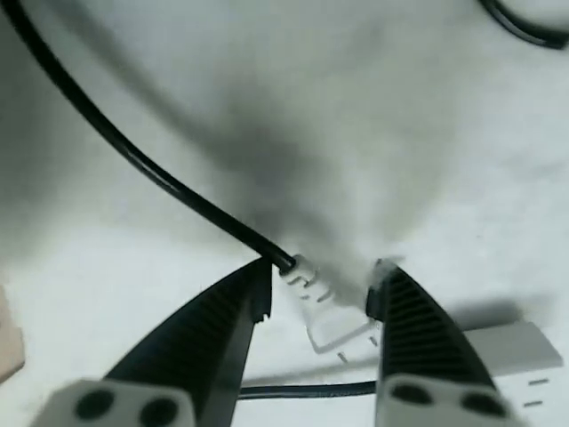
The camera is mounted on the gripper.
From this vantage point, how far off is the spot at (176, 298)? Use a full sentence.
Answer: The estimated depth of the spot at (176, 298) from the camera is 0.134 m.
From where this photo was taken, how far away is the spot at (299, 128)? Use a full sentence.
Answer: The distance between the camera and the spot at (299, 128) comes out to 0.113 m.
Distance to the spot at (476, 206) exceeds distance to the spot at (519, 44) by how much? Use a full sentence.
Answer: The depth of the spot at (476, 206) minus the depth of the spot at (519, 44) comes out to 0.023 m.
What distance separates the spot at (310, 152) from the camera? Use a full sentence.
Answer: The spot at (310, 152) has a depth from the camera of 0.117 m.
Between the spot at (471, 134) and the spot at (519, 44), how far is it? Use a full sentence.
Answer: The vector from the spot at (519, 44) to the spot at (471, 134) has a length of 0.027 m.
Say the depth of the spot at (471, 134). Use a full sentence.
Answer: From the lens, the spot at (471, 134) is about 0.121 m away.
